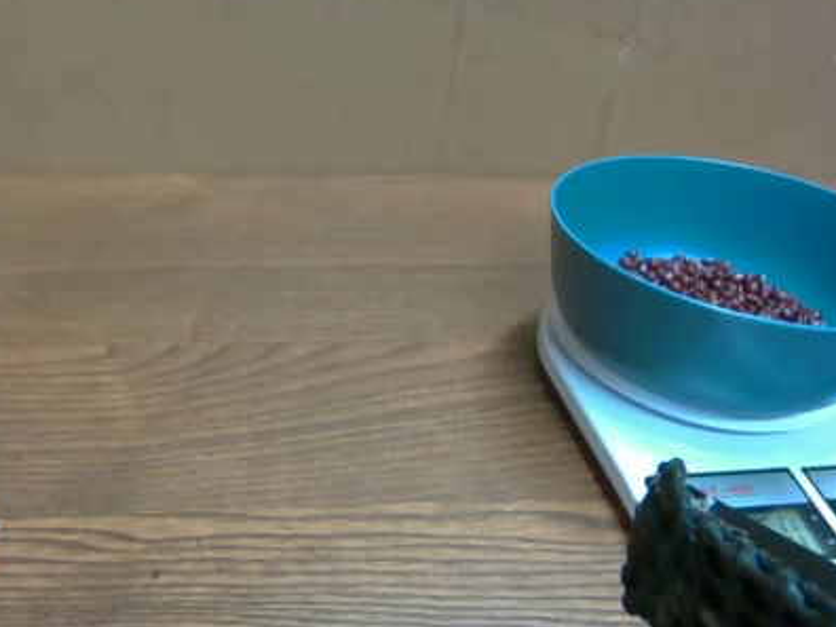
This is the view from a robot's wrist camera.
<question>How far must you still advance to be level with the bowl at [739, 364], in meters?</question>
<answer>0.156 meters</answer>
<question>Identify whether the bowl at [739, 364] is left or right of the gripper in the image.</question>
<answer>right</answer>
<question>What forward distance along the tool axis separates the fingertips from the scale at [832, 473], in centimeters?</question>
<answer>15.6 centimeters</answer>
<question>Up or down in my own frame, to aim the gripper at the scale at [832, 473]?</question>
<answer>down</answer>
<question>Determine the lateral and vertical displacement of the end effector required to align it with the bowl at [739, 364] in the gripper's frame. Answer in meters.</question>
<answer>0.169 meters to the right / 0.081 meters down</answer>
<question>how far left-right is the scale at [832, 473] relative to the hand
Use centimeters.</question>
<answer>22.5 centimeters to the right</answer>
